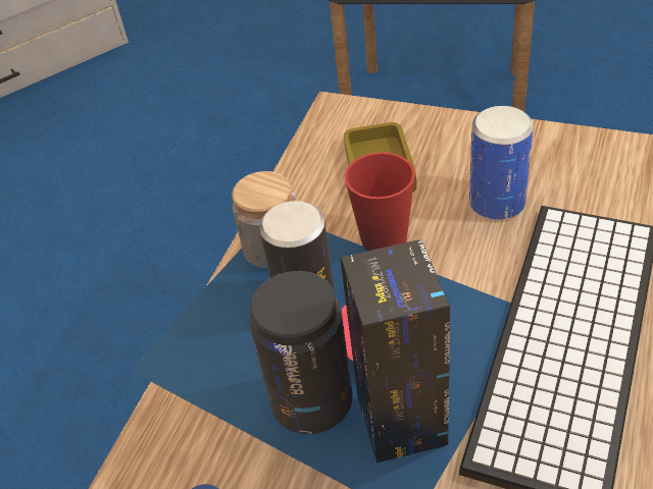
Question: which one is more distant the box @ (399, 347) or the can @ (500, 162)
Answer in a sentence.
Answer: It would be the can.

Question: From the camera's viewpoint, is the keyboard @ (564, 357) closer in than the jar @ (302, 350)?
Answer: Nope

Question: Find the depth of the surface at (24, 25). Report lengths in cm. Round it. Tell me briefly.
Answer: Close to 227 centimetres.

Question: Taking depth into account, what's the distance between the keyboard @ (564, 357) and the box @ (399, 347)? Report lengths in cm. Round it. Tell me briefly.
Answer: Close to 24 centimetres.

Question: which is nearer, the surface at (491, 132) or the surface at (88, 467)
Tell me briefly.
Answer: The surface at (491, 132).

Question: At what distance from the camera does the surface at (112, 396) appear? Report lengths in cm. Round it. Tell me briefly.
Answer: Looks like 160 centimetres.

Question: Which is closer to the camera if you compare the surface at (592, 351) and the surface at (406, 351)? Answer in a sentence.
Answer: That's the surface at (406, 351).

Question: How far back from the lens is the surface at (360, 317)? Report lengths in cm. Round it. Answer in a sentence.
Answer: It's roughly 64 centimetres from the lens.

